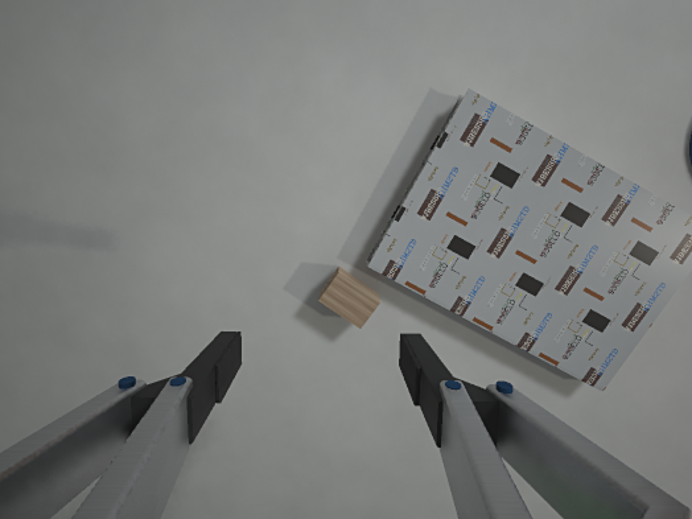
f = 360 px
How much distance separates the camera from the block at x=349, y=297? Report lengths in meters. Around 0.284 meters.
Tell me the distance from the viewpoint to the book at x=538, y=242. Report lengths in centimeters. 28.2 centimeters, roughly.
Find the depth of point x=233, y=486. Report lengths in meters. That's 0.345 meters.
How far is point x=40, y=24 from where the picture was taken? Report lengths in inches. I'd estimate 10.2 inches.
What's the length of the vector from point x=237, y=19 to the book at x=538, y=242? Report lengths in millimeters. approx 287 millimeters
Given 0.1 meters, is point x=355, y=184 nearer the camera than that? no
